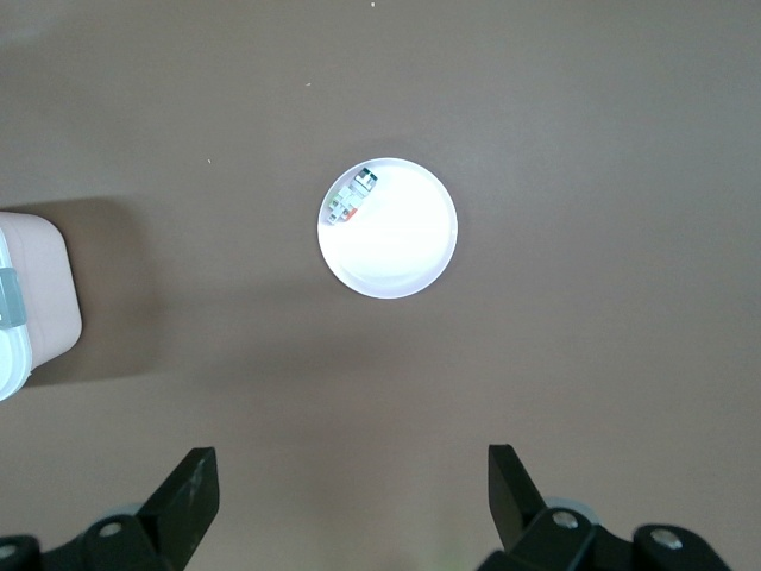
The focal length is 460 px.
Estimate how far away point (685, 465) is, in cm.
66.5
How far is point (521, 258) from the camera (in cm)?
62.6
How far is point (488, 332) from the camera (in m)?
0.643
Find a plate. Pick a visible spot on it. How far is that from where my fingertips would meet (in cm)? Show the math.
Where the fingertips would meet: pixel (353, 455), depth ≈ 16.4 cm
Plate: pixel (404, 243), depth ≈ 62.3 cm
Ahead = object depth − fingertip depth = 62.3 − 16.4 = 45.9 cm
Right of the fingertips ≈ 4.0 cm
Down from the fingertips ≈ -11.9 cm
Straight-line distance = √(ahead² + right² + down²) = √(45.9² + 4.0² + (-11.9)²) = 47.6 cm
